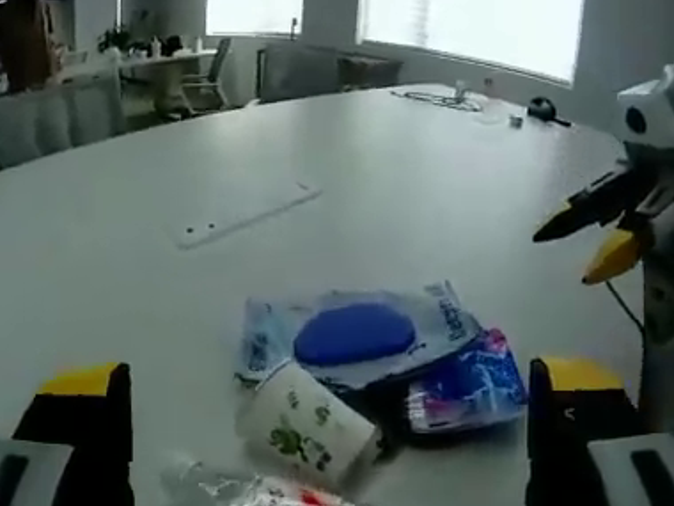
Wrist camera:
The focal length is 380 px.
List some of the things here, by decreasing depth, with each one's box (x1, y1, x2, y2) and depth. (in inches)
1. green potted plant: [98, 25, 131, 55]; 112.7 in
2. office chair: [179, 37, 231, 115]; 112.5 in
3. office chair: [255, 41, 342, 105]; 87.8 in
4. office chair: [57, 67, 126, 147]; 36.8 in
5. blue wet wipes pack: [236, 281, 482, 391]; 12.6 in
6. blue wet wipes pack: [406, 328, 527, 433]; 9.5 in
7. white paper cup: [238, 360, 380, 486]; 8.5 in

